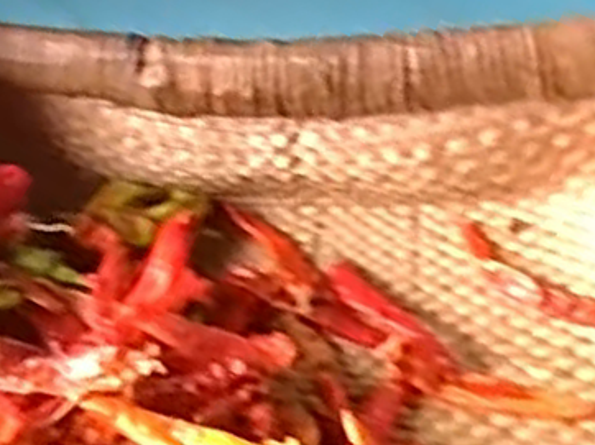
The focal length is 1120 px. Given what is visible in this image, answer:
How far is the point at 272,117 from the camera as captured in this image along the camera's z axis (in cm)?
63.4

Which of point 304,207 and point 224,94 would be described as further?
point 304,207

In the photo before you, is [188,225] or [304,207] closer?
[188,225]

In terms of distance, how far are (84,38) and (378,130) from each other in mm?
182

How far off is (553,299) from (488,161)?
84 mm

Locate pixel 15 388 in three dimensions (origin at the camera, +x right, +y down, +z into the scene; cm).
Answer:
(-13.0, 7.6, 51.4)

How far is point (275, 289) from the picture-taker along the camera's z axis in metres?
0.621

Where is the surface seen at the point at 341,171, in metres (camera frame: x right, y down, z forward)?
(0.025, -0.030, 0.650)

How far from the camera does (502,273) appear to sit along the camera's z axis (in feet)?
2.041

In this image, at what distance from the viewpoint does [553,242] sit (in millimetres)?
643

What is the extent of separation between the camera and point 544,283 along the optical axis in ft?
2.004

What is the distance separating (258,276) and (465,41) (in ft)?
0.558

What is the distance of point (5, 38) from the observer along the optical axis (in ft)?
2.106

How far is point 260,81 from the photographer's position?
61.2 centimetres

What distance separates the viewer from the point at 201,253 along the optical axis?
0.679 m

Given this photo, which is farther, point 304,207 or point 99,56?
point 304,207

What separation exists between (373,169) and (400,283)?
6.6cm

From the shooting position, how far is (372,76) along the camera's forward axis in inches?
23.85

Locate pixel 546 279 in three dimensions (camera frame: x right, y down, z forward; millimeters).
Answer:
(131, 30, 612)

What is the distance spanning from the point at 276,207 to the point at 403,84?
0.127m

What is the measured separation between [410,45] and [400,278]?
0.428 ft
